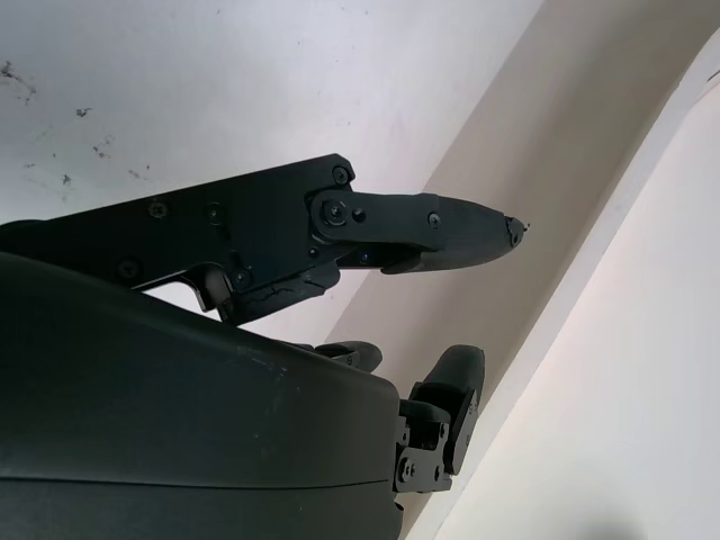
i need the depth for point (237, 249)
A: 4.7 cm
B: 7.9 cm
B
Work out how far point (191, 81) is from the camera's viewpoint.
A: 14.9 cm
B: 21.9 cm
B
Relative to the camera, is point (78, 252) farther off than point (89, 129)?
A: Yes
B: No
B
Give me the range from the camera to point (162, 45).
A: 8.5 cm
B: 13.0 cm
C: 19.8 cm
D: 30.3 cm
C
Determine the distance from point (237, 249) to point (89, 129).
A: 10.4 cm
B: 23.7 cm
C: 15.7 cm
C
